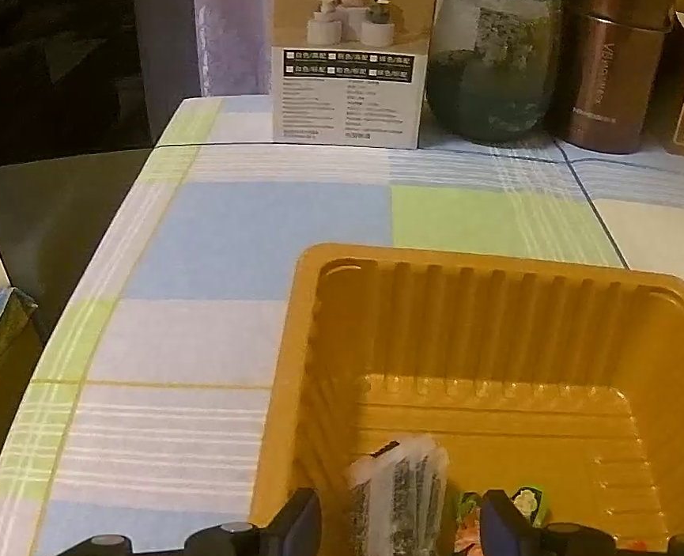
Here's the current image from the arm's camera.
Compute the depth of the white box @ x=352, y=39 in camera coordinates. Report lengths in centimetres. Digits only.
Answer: 46.9
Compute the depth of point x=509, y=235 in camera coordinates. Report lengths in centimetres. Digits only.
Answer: 42.9
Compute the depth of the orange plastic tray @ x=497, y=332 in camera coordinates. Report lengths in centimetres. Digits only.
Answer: 29.9
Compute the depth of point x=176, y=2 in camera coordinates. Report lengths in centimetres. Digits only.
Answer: 78.1
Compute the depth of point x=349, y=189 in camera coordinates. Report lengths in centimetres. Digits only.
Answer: 47.1
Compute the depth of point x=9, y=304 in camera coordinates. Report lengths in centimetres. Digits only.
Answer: 81.5
